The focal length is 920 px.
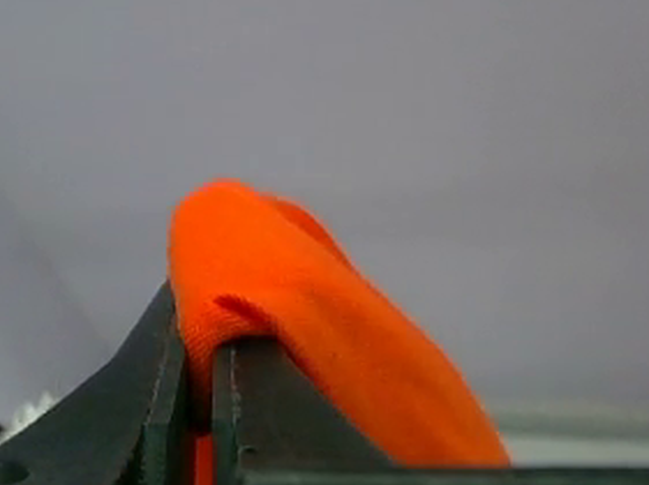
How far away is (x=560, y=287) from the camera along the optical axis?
2.804 feet

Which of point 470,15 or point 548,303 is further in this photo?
point 548,303

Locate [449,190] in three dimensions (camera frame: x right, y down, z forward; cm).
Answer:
(10.9, -4.7, 81.8)

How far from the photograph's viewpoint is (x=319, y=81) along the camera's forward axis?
785 mm

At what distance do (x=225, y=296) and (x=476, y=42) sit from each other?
0.62m

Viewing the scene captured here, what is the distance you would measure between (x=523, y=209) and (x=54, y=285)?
22.73 inches

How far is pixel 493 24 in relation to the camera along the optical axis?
2.273 feet

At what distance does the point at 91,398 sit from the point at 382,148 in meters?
0.73

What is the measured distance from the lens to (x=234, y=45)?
2.582ft

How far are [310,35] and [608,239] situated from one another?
0.31 meters

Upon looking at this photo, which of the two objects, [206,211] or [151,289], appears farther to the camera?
[151,289]

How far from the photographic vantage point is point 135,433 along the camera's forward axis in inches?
3.35

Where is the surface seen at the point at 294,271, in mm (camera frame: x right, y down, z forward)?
(-4, 4, 127)

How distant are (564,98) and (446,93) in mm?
92

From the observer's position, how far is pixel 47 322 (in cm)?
107.7

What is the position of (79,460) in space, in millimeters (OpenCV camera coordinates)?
(-21, 19, 78)

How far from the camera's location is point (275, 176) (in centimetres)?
88.0

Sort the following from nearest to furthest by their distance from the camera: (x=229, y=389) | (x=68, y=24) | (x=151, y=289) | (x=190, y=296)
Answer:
1. (x=229, y=389)
2. (x=190, y=296)
3. (x=68, y=24)
4. (x=151, y=289)

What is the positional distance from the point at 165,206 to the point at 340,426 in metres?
0.89

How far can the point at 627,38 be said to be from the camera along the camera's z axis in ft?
2.19

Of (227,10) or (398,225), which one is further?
(398,225)

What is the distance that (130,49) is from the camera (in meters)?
0.83

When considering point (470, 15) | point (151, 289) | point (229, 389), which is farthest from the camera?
point (151, 289)
